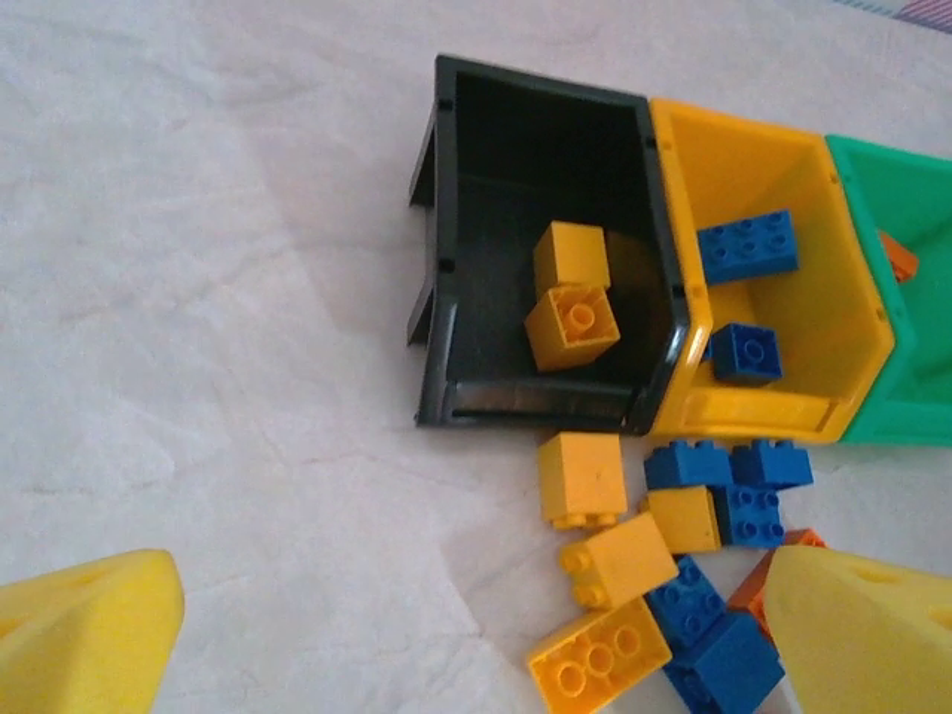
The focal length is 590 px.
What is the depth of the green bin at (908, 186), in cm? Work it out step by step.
Actual span ≈ 18.4 cm
Edge pixels: (888, 148), (888, 444)
Apparent span = 444 − 148 = 296 px
Distance from the camera = focal length × actual span ÷ apparent span = 590 × 18.4 ÷ 296 = 36.7 cm
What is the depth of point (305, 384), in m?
0.29
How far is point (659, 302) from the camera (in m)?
0.28
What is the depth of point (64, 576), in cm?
8.1
